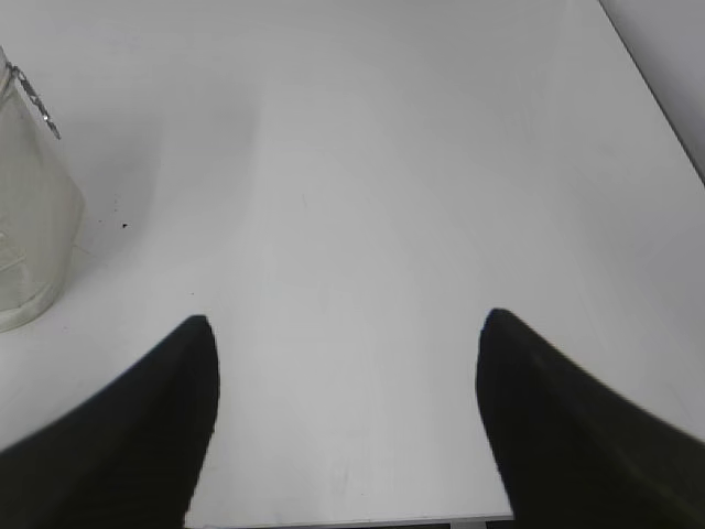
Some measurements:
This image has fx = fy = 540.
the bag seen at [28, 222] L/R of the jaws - Left
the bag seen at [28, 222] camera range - 334mm
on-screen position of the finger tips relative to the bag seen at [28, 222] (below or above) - Below
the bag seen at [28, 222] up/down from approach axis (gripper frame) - Down: 53mm
